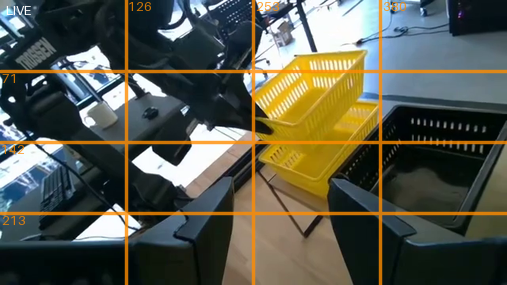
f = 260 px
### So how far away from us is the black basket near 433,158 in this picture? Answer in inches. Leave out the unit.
12.5

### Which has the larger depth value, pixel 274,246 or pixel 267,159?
pixel 274,246

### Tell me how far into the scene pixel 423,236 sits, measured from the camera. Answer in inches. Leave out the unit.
2.4

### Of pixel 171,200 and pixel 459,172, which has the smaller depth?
pixel 459,172

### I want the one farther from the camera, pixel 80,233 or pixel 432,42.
pixel 432,42

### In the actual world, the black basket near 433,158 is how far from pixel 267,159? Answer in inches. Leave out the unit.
8.7

